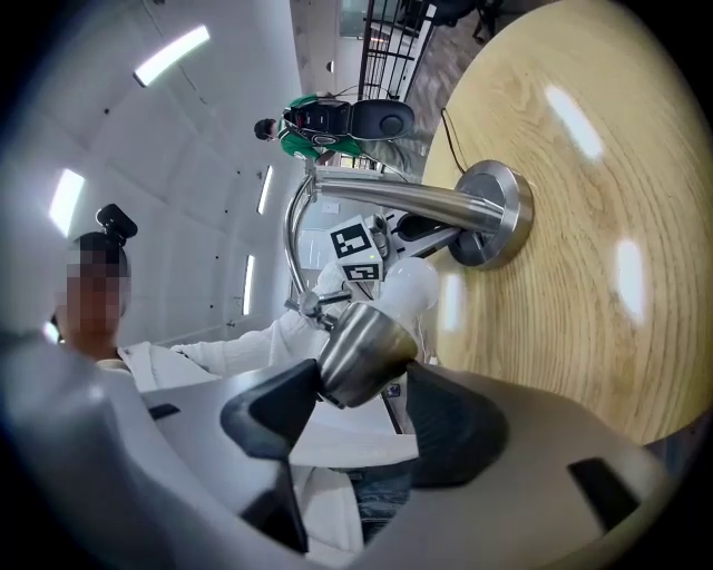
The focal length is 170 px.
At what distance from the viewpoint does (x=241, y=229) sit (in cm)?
368.4

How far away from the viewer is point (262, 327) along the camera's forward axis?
424.0 centimetres

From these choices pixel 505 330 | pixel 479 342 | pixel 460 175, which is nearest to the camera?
pixel 505 330

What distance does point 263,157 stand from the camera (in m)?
3.742

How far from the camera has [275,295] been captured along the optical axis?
4.343 meters

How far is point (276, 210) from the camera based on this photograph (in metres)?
4.370

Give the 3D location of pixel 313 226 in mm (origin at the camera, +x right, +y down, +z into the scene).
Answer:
(-1257, -1510, 4512)

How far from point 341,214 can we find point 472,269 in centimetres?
476.0

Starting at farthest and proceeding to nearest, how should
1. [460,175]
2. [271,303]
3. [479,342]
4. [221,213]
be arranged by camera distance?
1. [271,303]
2. [221,213]
3. [460,175]
4. [479,342]

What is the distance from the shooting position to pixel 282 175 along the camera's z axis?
4.356 m

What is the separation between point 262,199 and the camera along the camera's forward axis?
3184 mm

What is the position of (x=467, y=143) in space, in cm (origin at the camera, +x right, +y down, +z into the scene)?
(20.8, -26.3, 23.4)

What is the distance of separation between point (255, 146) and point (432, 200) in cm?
542.7

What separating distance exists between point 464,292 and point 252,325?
511.2 centimetres

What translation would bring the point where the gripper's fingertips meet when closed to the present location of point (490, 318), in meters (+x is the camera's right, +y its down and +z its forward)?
(0.193, 0.001, 0.092)

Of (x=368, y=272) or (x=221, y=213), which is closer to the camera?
(x=368, y=272)

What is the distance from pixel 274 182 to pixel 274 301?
11.583 feet

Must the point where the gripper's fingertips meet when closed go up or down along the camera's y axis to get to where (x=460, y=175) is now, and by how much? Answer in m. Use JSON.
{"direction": "up", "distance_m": 0.259}

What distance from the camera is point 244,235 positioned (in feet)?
12.589

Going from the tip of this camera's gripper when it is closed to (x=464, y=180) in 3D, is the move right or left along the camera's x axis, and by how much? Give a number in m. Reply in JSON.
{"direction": "right", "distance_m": 0.169}

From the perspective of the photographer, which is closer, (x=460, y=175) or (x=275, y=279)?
(x=460, y=175)

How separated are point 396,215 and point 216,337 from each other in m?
4.364

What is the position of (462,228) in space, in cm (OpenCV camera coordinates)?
(15.3, -7.6, 21.8)

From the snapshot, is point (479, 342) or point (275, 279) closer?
point (479, 342)

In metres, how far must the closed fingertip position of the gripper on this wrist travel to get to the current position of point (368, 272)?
0.152

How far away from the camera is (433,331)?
346 mm

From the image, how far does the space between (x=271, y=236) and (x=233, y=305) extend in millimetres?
2115
